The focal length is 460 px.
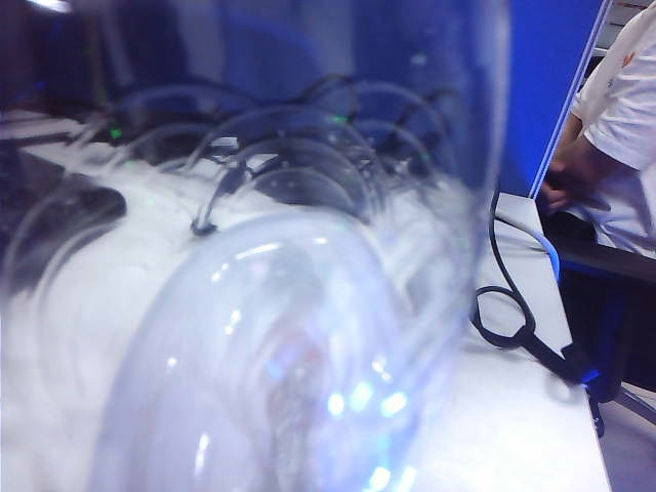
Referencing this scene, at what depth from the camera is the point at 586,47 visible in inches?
13.48

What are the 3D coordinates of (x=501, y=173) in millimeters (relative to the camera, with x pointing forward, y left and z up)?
(418, -148, 66)

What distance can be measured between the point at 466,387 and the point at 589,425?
0.060 metres

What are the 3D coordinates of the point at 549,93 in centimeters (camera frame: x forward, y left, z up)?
(36.9, -16.8, 12.1)

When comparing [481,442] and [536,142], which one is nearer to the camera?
[481,442]

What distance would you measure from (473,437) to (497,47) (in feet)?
0.965

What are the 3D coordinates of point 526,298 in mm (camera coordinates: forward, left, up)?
(302, -123, -33)

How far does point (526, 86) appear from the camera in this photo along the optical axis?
37.3 cm

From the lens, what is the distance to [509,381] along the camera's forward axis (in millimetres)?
246

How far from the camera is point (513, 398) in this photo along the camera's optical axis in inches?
9.34

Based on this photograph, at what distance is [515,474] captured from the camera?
202 mm

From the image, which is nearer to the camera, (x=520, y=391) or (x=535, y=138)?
(x=520, y=391)

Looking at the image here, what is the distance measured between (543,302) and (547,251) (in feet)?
0.205

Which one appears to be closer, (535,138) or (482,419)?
(482,419)

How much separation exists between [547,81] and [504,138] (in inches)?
2.18

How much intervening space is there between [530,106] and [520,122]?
0.015m

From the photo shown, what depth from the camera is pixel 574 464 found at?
0.686 ft

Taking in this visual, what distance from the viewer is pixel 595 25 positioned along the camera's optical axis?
333 millimetres

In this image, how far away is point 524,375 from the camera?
0.251m

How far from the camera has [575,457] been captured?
212mm
